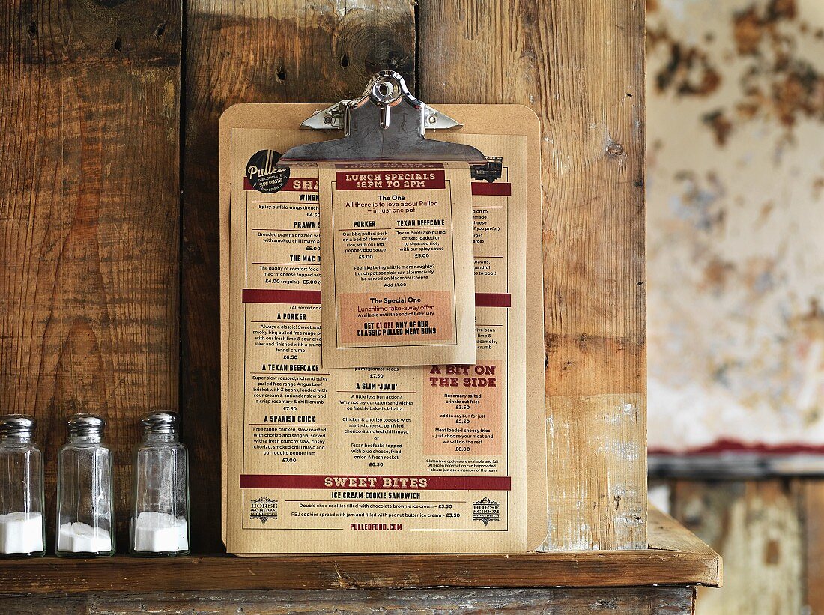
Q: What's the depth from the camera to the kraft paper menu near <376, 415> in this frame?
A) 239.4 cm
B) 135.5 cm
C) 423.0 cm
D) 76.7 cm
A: D)
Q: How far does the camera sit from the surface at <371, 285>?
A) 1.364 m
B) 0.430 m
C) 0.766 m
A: C)
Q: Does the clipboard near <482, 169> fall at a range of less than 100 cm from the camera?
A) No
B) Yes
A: B)
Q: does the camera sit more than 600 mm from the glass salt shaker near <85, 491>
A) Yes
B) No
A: A)
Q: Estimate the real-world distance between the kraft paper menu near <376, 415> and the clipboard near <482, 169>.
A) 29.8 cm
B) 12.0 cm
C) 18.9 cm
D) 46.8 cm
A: C)
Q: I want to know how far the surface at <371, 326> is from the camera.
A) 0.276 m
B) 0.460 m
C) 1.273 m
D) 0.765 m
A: D)
